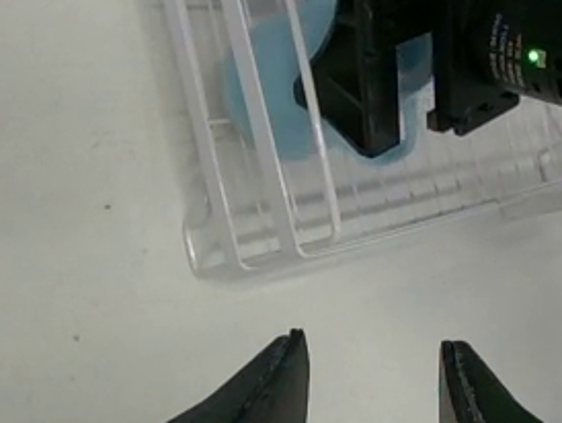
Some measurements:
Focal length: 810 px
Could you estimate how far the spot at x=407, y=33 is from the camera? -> 34.6 cm
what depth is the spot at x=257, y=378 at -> 11.9 cm
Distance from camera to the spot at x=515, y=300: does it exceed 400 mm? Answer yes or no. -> yes
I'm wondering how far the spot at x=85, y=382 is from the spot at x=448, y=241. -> 31.6 cm
